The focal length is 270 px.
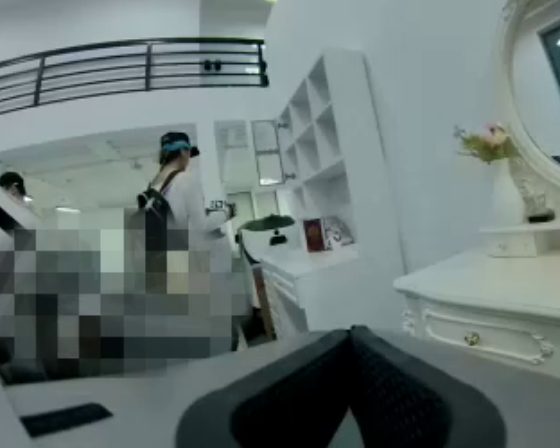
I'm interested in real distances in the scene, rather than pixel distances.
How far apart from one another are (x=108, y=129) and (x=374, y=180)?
3.418m

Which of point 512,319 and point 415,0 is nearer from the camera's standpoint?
point 512,319

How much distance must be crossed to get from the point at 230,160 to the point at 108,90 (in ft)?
6.437

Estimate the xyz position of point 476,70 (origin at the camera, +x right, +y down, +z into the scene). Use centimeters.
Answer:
(66.7, -54.1, 69.1)

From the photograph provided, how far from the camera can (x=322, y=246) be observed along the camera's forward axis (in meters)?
1.760

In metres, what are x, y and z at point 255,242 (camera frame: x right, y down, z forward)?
(-0.228, 0.177, 2.596)

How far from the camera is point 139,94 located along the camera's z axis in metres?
3.282

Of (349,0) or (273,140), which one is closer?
(349,0)

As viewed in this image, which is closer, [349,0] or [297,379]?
[297,379]

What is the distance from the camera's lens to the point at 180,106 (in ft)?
10.968

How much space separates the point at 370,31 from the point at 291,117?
33.89 inches

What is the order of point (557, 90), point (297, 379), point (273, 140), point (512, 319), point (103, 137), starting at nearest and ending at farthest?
1. point (297, 379)
2. point (512, 319)
3. point (557, 90)
4. point (273, 140)
5. point (103, 137)

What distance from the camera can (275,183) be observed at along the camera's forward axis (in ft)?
7.512

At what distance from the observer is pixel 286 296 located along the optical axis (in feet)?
4.818

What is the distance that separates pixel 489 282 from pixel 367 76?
1.274 meters

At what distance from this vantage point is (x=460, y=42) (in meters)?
0.719

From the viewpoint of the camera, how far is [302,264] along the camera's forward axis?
4.839ft

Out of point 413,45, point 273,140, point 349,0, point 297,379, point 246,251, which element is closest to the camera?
point 297,379

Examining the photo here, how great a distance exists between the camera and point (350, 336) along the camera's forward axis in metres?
0.104

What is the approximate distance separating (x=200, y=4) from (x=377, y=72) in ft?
13.731

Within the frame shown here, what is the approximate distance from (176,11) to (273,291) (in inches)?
174.40

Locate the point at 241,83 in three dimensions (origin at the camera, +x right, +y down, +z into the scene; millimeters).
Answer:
(-610, -1947, 3585)

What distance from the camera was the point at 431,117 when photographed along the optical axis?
0.955 m
